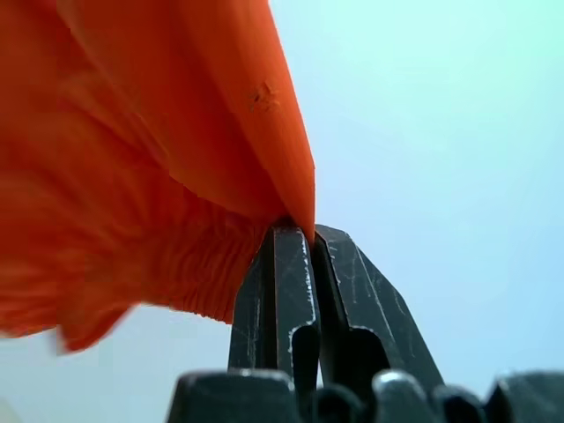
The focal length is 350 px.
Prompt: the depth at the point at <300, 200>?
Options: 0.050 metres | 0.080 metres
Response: 0.080 metres

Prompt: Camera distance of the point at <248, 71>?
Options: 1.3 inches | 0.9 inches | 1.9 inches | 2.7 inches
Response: 2.7 inches

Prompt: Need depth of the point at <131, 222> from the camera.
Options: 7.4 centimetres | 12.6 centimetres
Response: 12.6 centimetres

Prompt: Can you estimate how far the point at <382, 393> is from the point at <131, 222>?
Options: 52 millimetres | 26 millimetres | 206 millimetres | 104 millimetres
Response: 104 millimetres

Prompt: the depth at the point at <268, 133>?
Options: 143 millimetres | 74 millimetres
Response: 74 millimetres

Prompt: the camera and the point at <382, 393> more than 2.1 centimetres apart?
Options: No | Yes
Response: Yes

